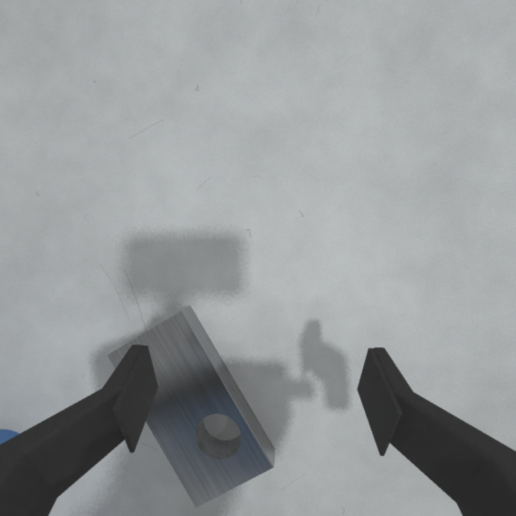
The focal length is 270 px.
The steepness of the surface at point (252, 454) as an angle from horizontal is 0°.
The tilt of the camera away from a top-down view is 5°.
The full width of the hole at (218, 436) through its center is 2.4 cm.
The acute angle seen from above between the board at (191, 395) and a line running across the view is 59°.
